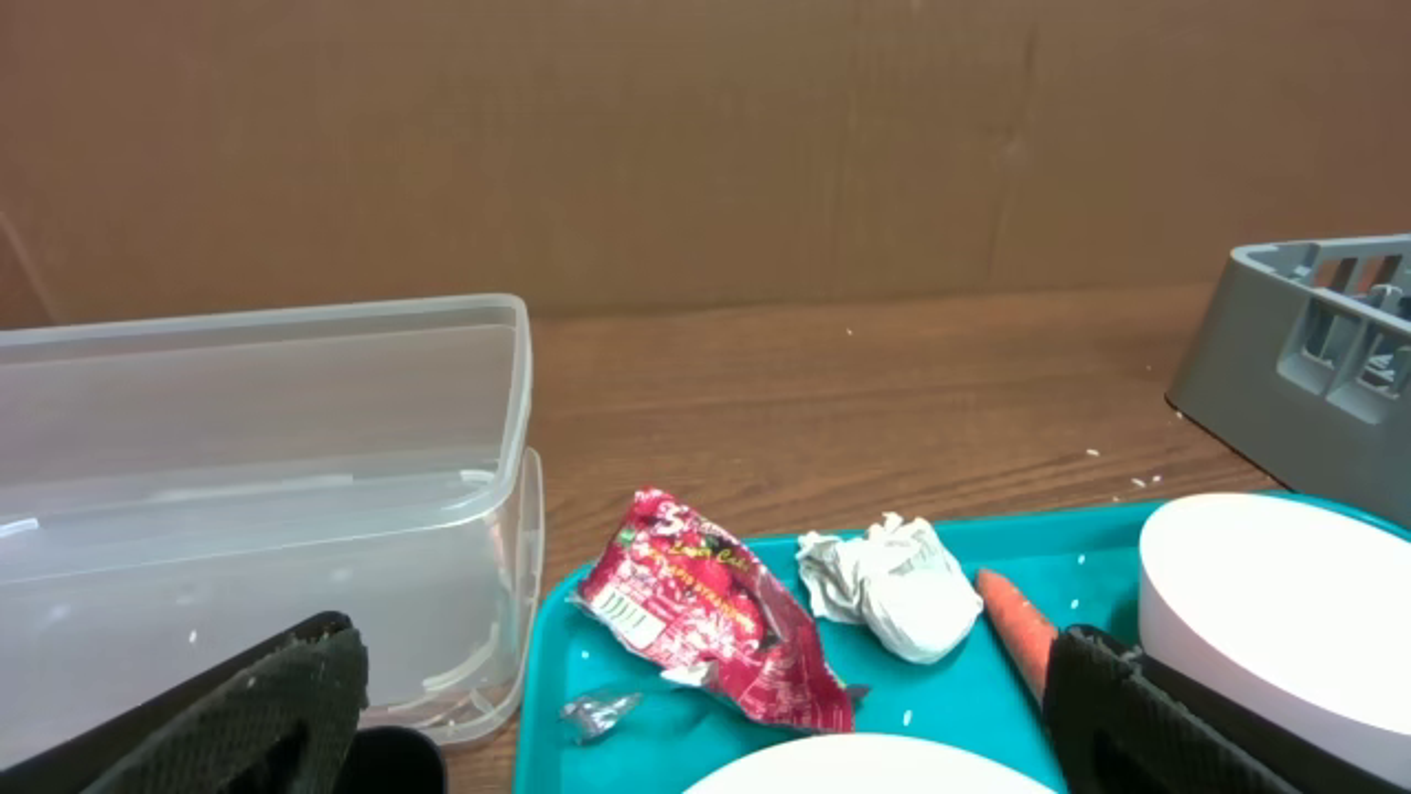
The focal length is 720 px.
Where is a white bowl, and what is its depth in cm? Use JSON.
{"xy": [1275, 581], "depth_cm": 27.6}
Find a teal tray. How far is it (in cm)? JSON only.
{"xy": [953, 702], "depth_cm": 27.7}
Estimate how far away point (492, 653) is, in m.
0.283
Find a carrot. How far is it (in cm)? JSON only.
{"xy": [1026, 631], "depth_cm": 28.7}
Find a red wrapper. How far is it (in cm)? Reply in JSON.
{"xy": [693, 605], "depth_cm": 30.6}
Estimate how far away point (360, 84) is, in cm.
52.2
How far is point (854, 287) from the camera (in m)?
0.639
